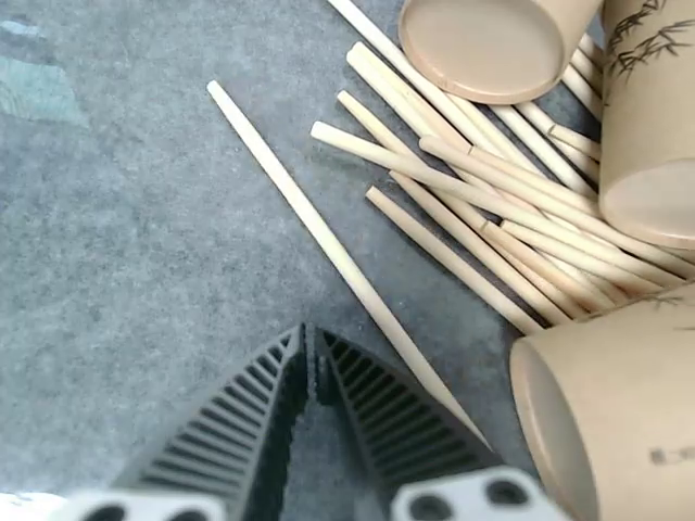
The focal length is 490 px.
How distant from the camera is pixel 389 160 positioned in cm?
16.7

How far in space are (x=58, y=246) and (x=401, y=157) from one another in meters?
0.11

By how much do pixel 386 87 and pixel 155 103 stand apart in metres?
0.08

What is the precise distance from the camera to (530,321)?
16.2 cm

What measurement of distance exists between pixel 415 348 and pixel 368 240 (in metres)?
0.04

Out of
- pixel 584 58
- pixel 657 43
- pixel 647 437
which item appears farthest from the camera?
pixel 584 58

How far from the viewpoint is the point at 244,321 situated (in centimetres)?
15.1

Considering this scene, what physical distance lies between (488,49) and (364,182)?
5.7 centimetres

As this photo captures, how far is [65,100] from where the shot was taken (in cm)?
15.7

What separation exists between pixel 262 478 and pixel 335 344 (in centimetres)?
4.2

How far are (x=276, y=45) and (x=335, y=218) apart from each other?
0.222 feet

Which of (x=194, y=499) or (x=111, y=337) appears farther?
(x=111, y=337)

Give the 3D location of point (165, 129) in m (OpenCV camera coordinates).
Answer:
(-0.059, -0.043, 0.161)

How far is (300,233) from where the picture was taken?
161 mm

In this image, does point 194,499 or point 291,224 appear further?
point 291,224

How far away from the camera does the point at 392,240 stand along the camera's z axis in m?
0.17

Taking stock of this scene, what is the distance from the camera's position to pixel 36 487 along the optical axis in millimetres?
130

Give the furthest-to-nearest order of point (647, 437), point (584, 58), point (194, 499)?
point (584, 58), point (647, 437), point (194, 499)

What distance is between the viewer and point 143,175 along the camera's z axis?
0.16 meters

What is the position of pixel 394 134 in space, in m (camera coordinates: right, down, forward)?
(0.018, -0.046, 0.177)

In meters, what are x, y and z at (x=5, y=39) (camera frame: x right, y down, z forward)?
(-0.111, -0.072, 0.158)

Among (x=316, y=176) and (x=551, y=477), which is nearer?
(x=551, y=477)

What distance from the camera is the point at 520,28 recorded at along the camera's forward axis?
5.52 inches
